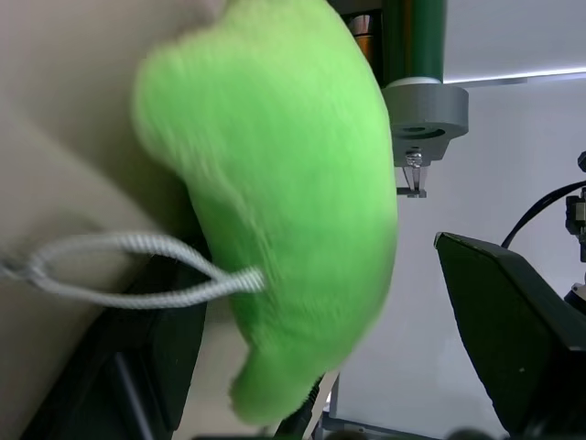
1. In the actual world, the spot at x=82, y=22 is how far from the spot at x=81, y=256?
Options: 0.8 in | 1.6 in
1.6 in
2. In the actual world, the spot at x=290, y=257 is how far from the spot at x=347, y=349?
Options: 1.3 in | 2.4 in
1.3 in
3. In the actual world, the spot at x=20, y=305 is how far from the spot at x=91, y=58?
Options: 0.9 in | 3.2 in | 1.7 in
1.7 in
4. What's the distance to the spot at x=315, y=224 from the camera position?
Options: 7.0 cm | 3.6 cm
7.0 cm
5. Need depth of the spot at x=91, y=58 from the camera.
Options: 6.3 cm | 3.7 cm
6.3 cm
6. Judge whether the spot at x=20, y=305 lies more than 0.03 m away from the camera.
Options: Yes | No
Yes
